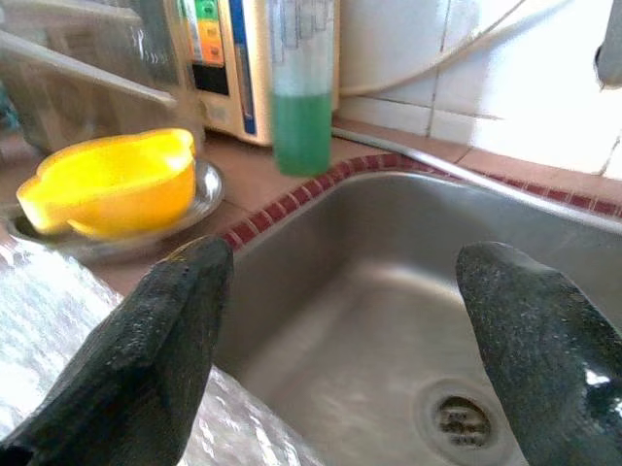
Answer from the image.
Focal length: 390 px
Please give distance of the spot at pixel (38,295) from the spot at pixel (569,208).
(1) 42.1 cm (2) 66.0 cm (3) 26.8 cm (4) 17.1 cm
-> (1) 42.1 cm
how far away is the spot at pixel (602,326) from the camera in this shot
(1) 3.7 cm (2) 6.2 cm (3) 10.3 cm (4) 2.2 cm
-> (2) 6.2 cm
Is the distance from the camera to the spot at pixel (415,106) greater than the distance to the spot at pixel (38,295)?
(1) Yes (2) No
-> (1) Yes
